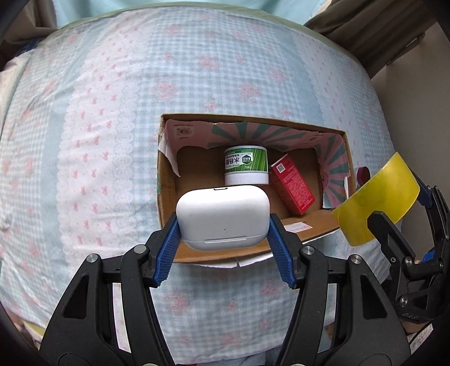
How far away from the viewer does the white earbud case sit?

9.0 centimeters.

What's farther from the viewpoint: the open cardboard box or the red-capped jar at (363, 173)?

The red-capped jar.

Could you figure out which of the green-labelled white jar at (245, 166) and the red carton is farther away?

The red carton.

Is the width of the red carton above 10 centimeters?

Nope.

